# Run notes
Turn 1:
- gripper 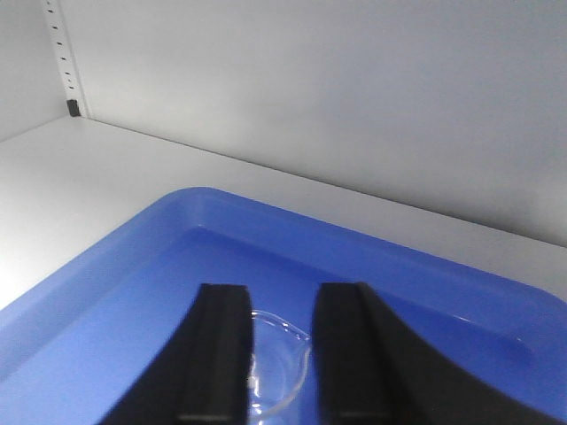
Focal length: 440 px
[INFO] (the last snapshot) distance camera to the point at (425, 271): 322 mm
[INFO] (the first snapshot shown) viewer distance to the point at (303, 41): 417 mm
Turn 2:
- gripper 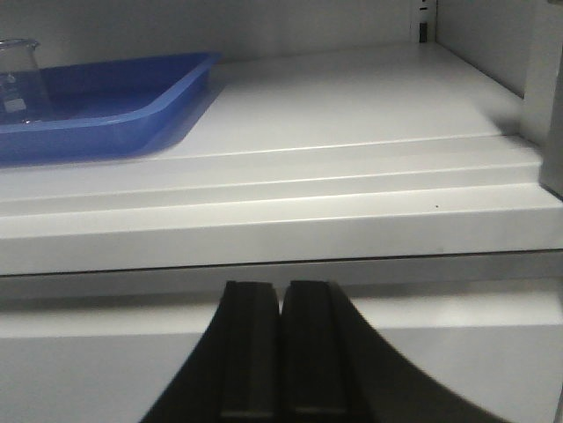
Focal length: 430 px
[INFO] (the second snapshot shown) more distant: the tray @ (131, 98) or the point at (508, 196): the tray @ (131, 98)
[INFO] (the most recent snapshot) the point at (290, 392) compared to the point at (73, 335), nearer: the point at (290, 392)
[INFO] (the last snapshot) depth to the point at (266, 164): 263 mm
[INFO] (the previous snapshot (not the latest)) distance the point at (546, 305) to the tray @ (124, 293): 295 mm
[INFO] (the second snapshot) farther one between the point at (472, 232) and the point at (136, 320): the point at (136, 320)
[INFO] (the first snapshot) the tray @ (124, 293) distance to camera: 333 mm
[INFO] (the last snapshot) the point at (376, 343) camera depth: 84 mm
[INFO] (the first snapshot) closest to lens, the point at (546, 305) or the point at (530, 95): the point at (546, 305)
